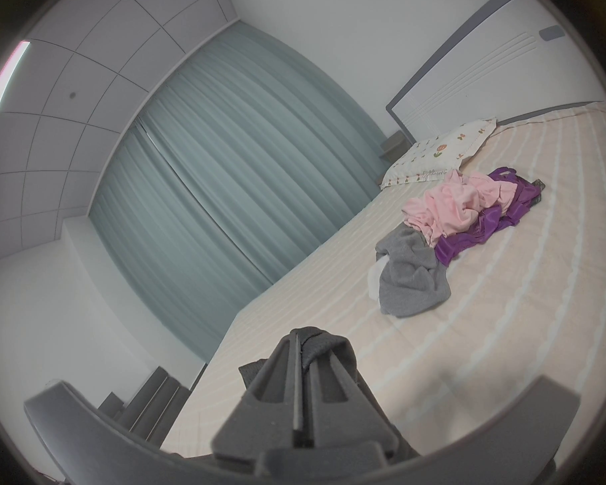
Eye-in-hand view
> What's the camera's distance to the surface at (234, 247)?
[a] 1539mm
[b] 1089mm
a
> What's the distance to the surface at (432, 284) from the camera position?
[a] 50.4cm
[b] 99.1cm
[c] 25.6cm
c
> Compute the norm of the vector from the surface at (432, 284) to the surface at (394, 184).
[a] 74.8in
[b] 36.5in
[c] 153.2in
b
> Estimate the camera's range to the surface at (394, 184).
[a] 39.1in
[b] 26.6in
a
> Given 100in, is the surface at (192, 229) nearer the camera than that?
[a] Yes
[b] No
a
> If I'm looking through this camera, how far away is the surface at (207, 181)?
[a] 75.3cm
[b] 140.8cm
b
